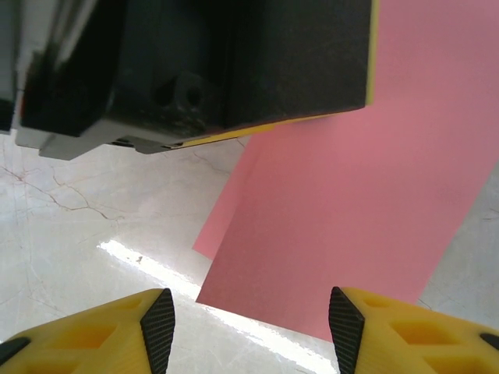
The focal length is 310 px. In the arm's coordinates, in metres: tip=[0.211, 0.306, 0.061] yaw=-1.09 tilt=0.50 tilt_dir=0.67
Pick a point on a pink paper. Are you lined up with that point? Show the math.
Pink paper: pixel (357, 199)
Spot straight below the gripper: (261, 266)
Gap right in the picture ≈ 0.043 m
Gap up in the picture ≈ 0.031 m
Picture right, in the arm's axes = (cos(yaw), sin(yaw)) = (cos(-1.09), sin(-1.09)) = (0.462, -0.887)
Picture up, in the arm's axes = (-sin(yaw), cos(yaw)) = (0.887, 0.462)
Move = gap right * picture right + gap up * picture up = 0.043 * (0.462, -0.887) + 0.031 * (0.887, 0.462) = (0.047, -0.024) m
Target = tip + move = (0.211, 0.306) + (0.047, -0.024) = (0.258, 0.282) m
Length of the move = sqrt(0.047^2 + (-0.024)^2) = 0.053 m
Lined up (within 0.02 m)? 0.053 >= 0.02, so no
